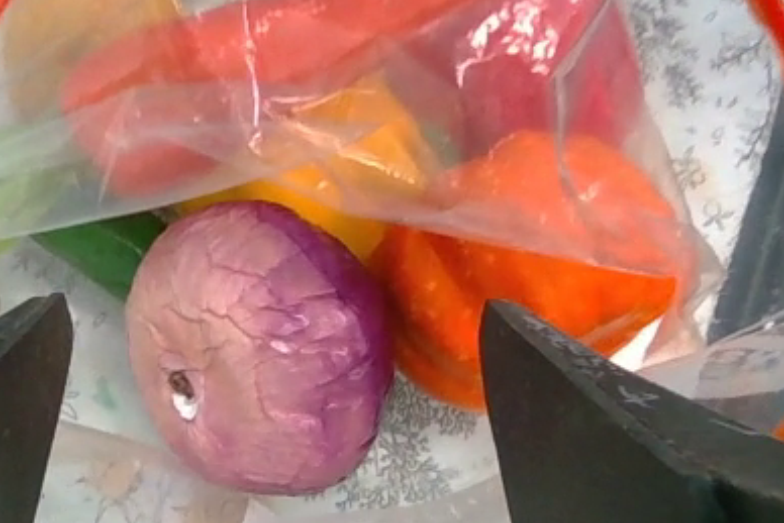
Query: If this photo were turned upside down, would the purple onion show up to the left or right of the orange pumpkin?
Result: right
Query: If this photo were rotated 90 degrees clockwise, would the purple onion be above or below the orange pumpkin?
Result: above
